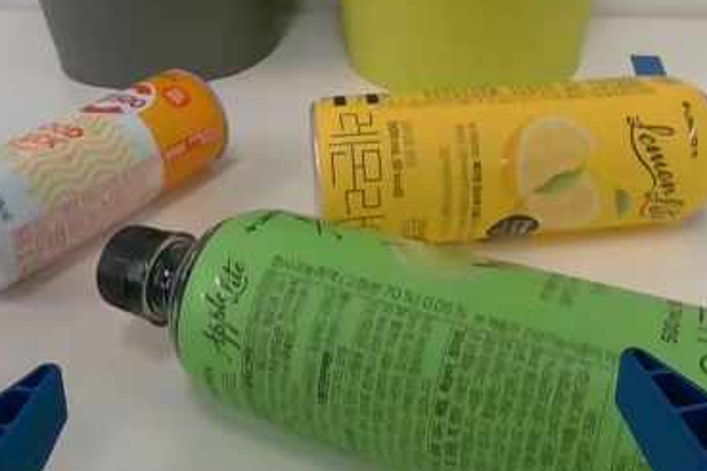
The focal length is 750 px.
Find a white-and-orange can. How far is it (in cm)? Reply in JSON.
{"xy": [27, 203], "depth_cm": 29.1}
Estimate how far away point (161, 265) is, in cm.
24.6
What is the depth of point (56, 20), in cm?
49.2
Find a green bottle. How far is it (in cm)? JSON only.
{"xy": [489, 381], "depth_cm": 18.1}
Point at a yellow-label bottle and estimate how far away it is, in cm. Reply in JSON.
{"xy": [602, 152], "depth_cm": 29.3}
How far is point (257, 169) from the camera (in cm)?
39.1
